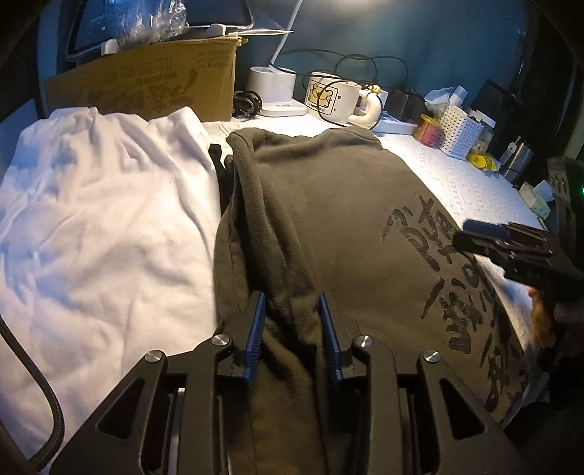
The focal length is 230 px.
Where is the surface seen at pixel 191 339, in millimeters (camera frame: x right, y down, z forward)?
(-45, 44, 90)

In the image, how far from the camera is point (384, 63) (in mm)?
296

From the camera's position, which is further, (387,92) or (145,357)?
(387,92)

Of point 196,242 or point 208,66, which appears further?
point 208,66

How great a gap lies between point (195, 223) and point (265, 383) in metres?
0.099

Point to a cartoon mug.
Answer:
(332, 97)

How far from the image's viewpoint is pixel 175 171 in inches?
5.93

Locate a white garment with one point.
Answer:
(102,219)

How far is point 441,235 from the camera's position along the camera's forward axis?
0.553ft

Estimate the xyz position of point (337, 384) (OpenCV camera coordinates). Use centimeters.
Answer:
(1.6, 4.9, 6.5)

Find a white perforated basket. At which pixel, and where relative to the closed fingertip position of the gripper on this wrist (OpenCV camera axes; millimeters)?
(460, 133), offset (377, -276, 215)

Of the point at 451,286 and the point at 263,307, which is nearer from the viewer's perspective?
the point at 263,307

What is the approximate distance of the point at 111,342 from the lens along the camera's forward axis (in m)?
0.073

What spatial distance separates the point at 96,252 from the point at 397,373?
6.04 inches

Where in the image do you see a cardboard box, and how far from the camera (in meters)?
(153, 84), 0.162 meters

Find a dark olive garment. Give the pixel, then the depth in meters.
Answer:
[329, 205], 0.168 meters

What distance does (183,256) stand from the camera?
114 millimetres

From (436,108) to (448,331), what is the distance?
49.2 centimetres

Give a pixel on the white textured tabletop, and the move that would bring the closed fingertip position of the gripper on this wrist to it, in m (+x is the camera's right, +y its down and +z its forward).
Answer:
[471,186], offset (0.354, -0.144, 0.192)

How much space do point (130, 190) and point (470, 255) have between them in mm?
291

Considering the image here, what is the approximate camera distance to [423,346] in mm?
101

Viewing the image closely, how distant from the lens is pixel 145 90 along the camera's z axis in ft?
0.529

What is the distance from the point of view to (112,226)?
10.9 centimetres
